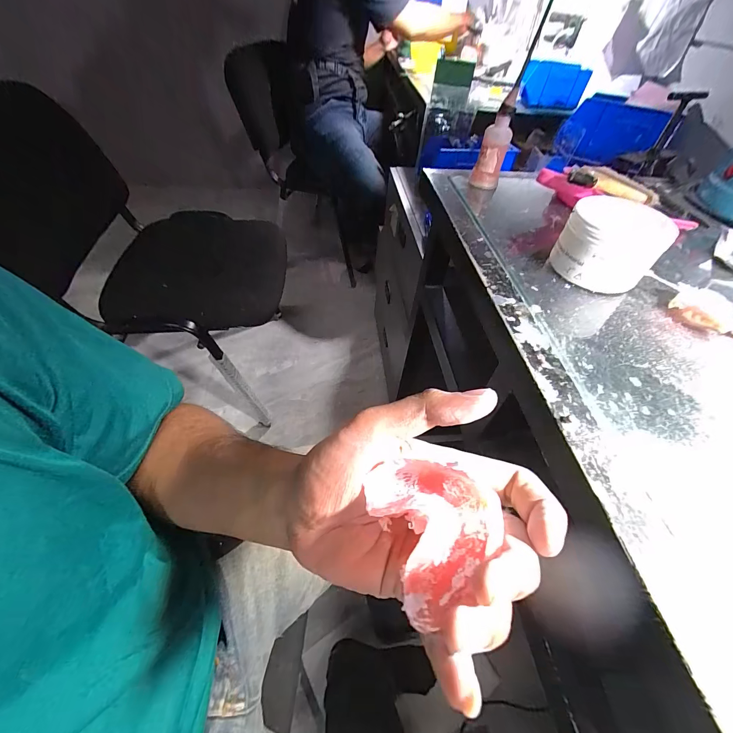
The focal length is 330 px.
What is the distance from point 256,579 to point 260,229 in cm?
101.1

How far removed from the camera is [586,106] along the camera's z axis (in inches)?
27.41

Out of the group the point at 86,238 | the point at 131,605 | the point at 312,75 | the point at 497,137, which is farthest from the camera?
the point at 312,75

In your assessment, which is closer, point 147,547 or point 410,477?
point 410,477

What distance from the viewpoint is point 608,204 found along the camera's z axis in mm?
322

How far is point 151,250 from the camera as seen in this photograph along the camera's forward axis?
0.915m

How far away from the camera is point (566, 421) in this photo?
244mm

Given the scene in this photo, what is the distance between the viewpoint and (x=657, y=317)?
328mm

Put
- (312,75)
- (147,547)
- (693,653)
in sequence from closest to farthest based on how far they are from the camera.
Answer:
(693,653) < (147,547) < (312,75)

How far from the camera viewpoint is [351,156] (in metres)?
1.150

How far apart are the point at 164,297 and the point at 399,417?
35.16 inches

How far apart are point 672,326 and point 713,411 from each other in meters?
0.102

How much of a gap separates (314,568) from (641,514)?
0.658 ft

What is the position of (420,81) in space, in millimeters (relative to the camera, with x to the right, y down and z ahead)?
(220, -1154, 1350)

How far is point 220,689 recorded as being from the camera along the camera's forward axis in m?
0.286

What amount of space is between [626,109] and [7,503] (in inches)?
42.58

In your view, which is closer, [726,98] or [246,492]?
[246,492]

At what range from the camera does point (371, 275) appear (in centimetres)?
173.8

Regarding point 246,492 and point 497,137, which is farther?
point 497,137

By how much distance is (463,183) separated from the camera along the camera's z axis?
1.708 feet

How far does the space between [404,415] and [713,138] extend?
0.987 metres

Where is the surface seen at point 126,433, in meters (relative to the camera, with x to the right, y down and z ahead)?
(-0.190, 0.053, 0.264)

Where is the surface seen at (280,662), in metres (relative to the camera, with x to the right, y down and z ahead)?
(-0.106, 0.367, 0.414)
